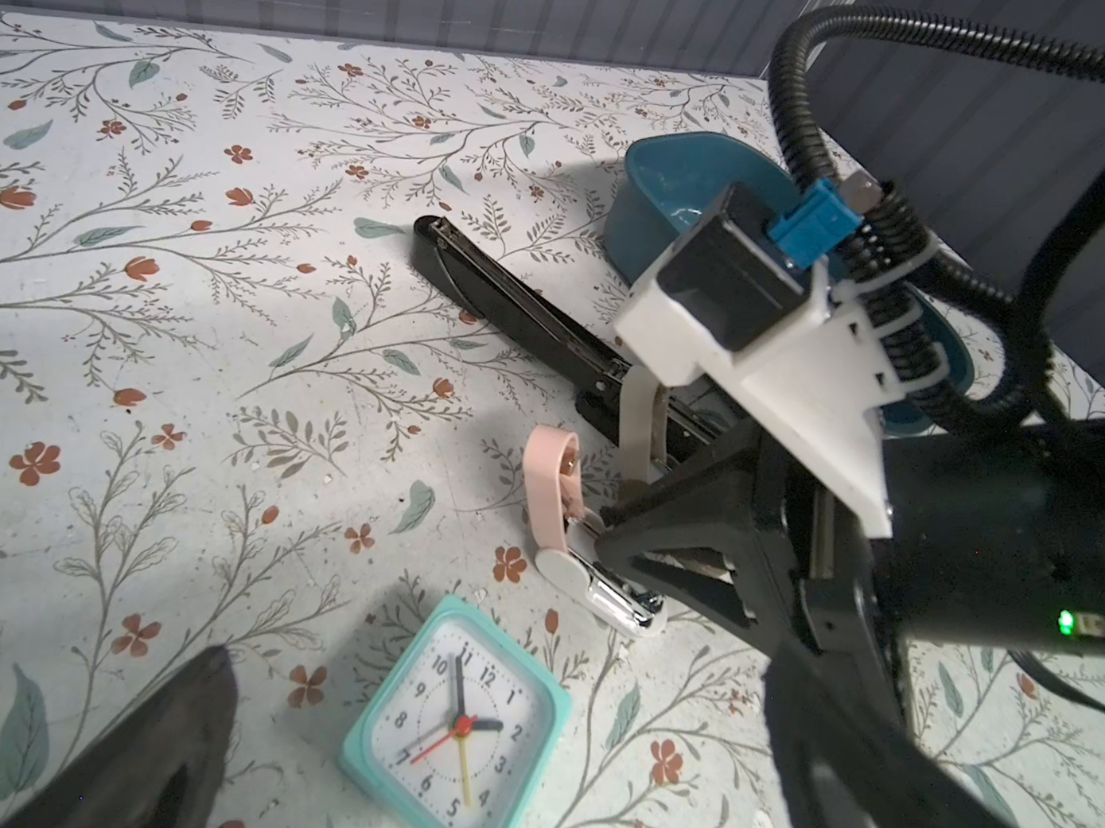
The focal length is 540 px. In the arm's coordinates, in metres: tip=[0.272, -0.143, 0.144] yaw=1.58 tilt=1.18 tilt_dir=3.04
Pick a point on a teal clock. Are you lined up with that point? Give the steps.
Teal clock: at (453, 736)
Going straight down, the gripper lands at: (404, 758)
Gap right in the picture ≈ 0.016 m
Gap up in the picture ≈ 0.006 m
Picture right, in the arm's axes = (cos(yaw), sin(yaw)) = (cos(1.58), sin(1.58)) = (-0.009, 1.000)
Picture up, in the arm's axes = (-sin(yaw), cos(yaw)) = (-1.000, -0.009)
Move = gap right * picture right + gap up * picture up = 0.016 * (-0.009, 1.000) + 0.006 * (-1.000, -0.009) = (-0.006, 0.016) m
Goal = tip + move = (0.272, -0.143) + (-0.006, 0.016) = (0.266, -0.127) m
Length of the move = sqrt((-0.006)^2 + 0.016^2) = 0.017 m
Lined up (within 0.02 m)? 0.017 < 0.02, so yes
